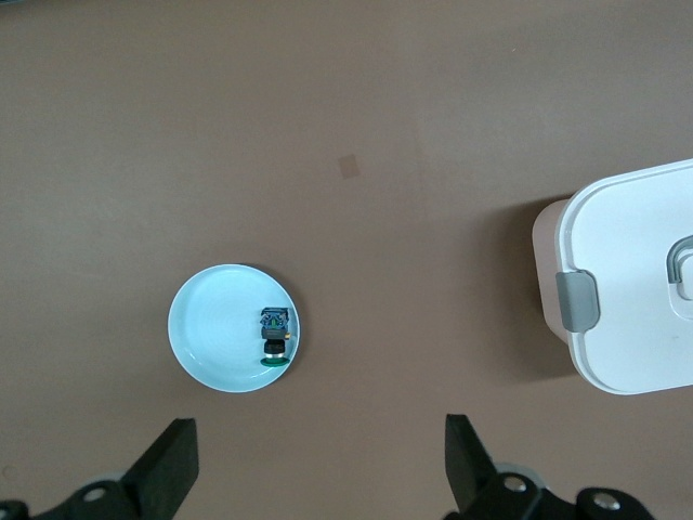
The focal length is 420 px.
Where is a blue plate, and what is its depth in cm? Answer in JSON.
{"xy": [218, 343], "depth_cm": 60.0}
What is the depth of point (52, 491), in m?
0.64
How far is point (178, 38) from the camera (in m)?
0.55
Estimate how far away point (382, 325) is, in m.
0.59
